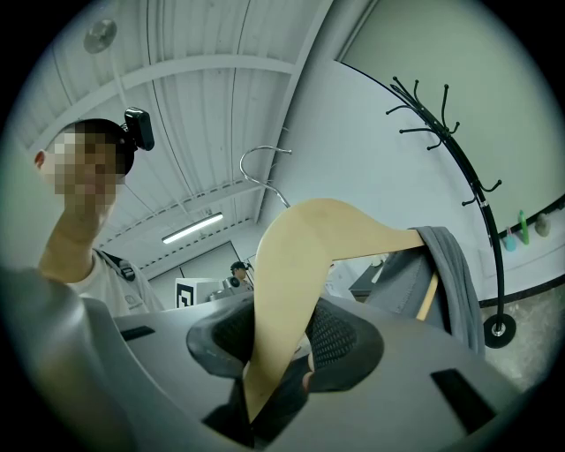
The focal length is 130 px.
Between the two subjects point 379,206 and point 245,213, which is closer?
point 379,206

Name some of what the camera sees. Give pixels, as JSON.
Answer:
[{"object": "pale wooden hanger", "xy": [305, 255]}, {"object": "grey garment", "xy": [455, 283]}]

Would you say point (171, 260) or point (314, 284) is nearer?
point (314, 284)

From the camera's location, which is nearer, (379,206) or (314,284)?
(314,284)

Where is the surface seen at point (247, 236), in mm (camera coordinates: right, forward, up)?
(-1101, 3968, -318)

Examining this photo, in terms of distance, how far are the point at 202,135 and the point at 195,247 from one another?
3.23 m

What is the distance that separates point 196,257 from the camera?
347.1 centimetres

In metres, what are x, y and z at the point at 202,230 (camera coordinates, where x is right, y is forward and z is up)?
(-2.094, 3.127, -0.132)

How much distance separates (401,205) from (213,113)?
1.98 meters

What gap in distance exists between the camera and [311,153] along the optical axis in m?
1.45

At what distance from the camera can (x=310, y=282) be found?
0.283 ft

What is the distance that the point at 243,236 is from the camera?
12.949ft

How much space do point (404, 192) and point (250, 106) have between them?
1.76 m

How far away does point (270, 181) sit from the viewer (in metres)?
2.56

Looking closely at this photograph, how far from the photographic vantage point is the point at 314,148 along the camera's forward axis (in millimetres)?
1372

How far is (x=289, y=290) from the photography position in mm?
84

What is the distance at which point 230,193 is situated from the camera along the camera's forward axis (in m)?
2.27

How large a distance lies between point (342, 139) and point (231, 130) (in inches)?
49.94
